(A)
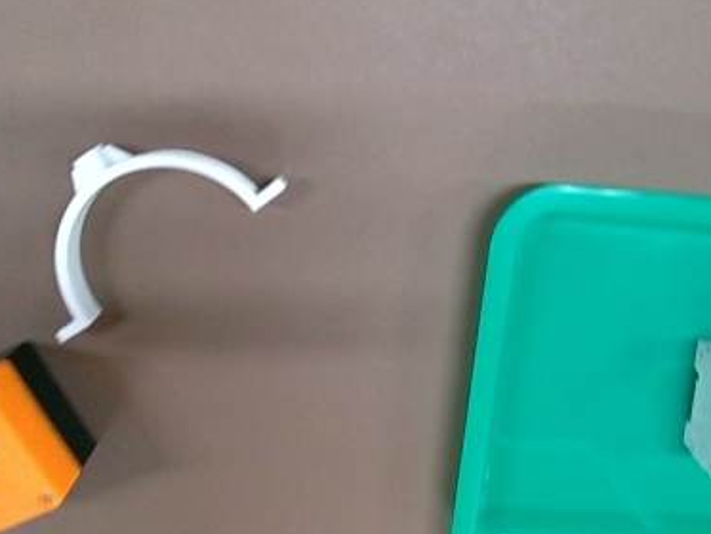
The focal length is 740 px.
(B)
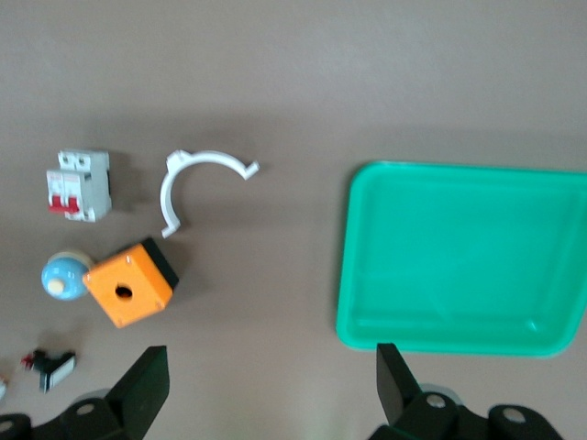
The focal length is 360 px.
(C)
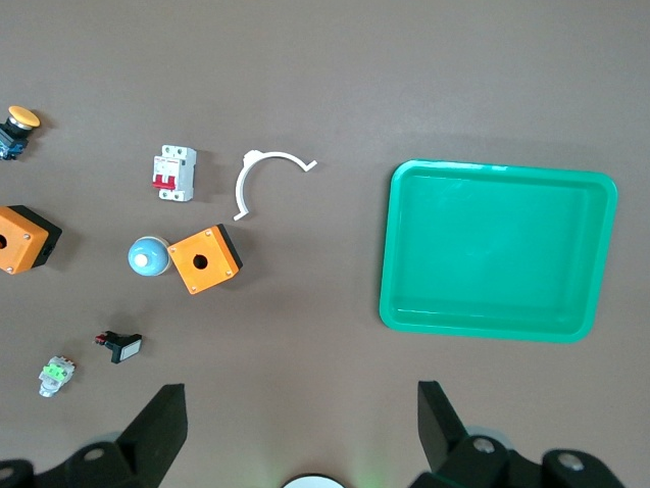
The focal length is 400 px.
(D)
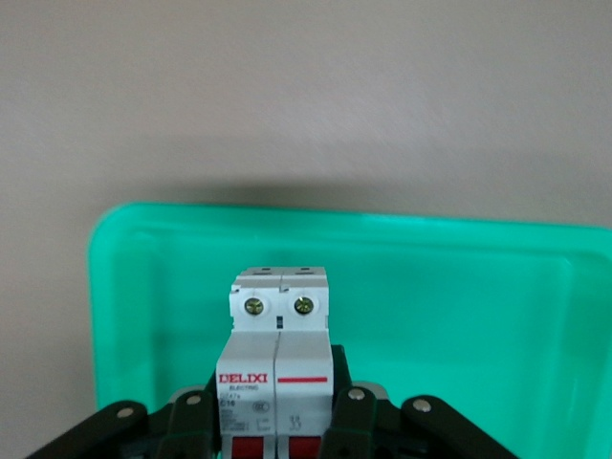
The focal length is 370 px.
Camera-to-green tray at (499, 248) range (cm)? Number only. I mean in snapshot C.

61.3

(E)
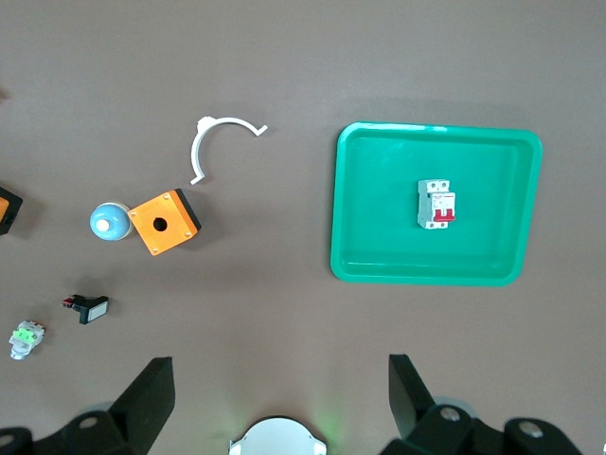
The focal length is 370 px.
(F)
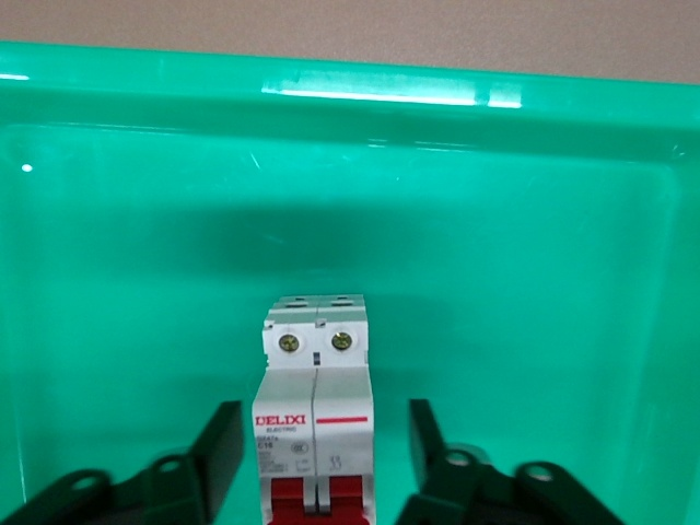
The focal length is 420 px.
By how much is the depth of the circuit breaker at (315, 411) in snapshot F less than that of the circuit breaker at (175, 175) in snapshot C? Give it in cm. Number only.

42.4

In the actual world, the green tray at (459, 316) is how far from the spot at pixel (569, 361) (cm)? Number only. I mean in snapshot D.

7.6

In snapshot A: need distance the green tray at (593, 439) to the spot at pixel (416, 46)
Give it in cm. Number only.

26.1

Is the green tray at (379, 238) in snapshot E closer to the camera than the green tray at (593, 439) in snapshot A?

no

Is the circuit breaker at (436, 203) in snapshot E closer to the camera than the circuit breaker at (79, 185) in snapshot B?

no

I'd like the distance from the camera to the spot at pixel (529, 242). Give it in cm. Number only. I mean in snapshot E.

64.5

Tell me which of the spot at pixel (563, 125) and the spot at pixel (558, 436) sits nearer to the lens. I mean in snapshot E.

spot at pixel (558, 436)

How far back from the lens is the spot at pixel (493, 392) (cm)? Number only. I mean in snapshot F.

19.3

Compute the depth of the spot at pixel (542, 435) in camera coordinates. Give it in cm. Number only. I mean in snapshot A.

45.4

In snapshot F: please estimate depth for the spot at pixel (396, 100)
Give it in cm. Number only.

14.1

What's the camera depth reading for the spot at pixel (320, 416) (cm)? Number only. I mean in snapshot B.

58.1

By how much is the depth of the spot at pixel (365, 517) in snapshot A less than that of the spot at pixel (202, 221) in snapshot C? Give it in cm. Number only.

15.4

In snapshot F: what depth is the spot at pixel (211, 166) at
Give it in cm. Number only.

17.1

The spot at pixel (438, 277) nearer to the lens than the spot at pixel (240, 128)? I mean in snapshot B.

no

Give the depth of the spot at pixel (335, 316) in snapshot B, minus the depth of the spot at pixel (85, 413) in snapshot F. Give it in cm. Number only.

31.9

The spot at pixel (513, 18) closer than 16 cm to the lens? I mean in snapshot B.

no

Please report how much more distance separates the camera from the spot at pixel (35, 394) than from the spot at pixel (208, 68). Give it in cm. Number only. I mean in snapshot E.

11.9

